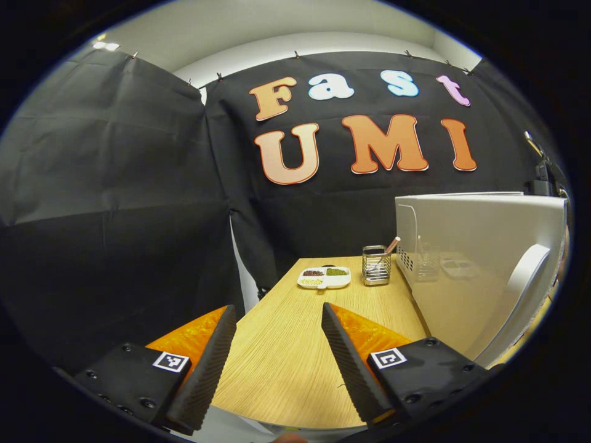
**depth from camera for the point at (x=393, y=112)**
28.2 inches.

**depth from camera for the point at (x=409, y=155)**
29.1 inches.

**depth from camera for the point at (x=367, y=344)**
3.2 inches.

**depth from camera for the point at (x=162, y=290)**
21.2 inches.

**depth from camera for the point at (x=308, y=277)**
23.6 inches.

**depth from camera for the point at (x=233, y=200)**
37.8 inches.

